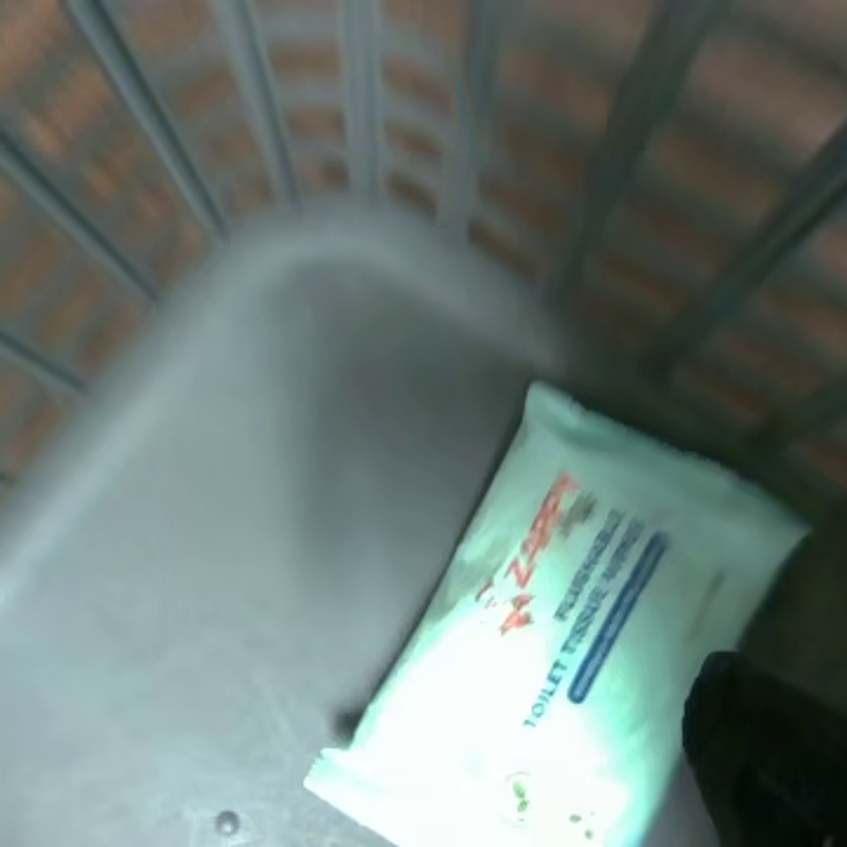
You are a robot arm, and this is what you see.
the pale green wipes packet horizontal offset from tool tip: 86 mm to the right.
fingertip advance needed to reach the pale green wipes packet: 103 mm.
